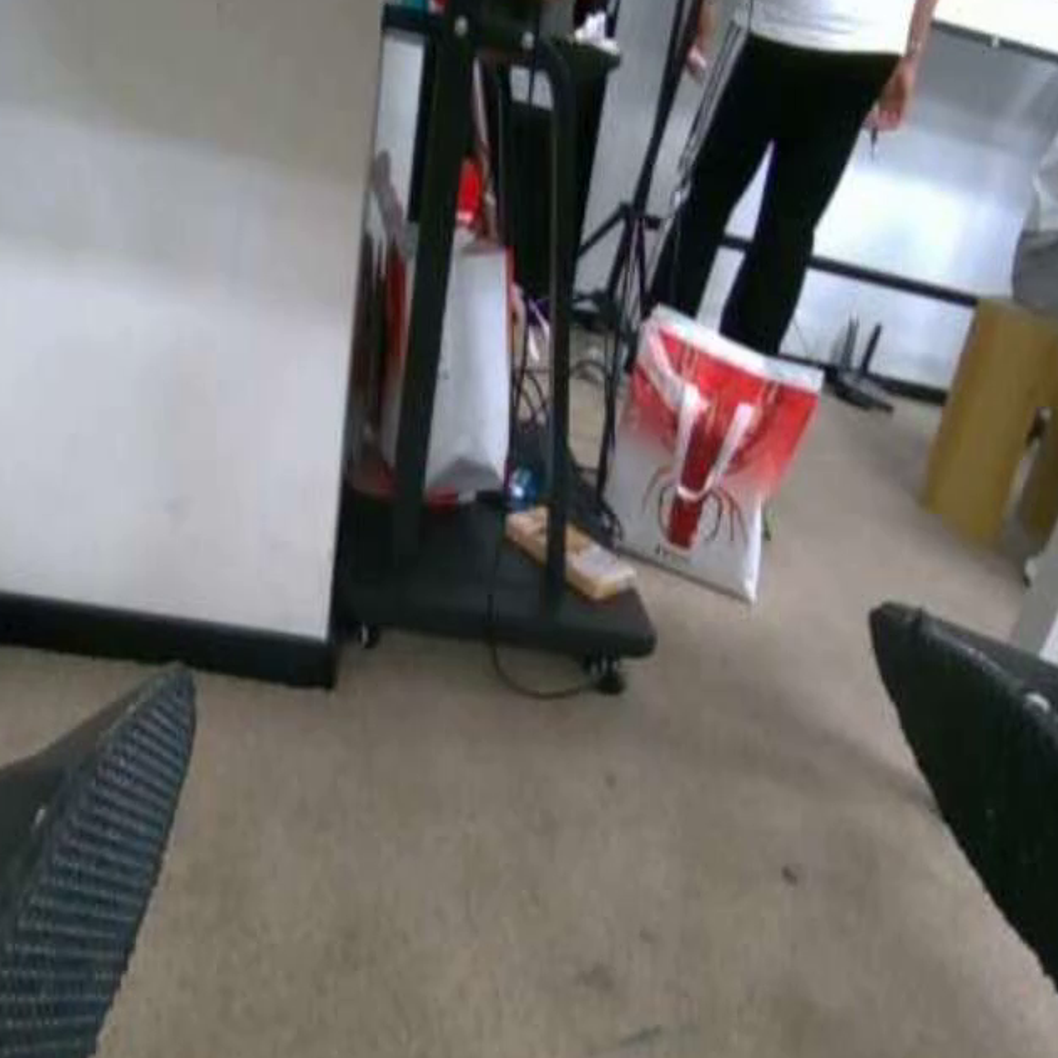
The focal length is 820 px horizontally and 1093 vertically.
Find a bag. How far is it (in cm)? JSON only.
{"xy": [719, 415], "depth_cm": 129.0}
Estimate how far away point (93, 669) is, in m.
0.888
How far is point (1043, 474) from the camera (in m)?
1.849
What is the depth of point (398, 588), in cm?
100.0
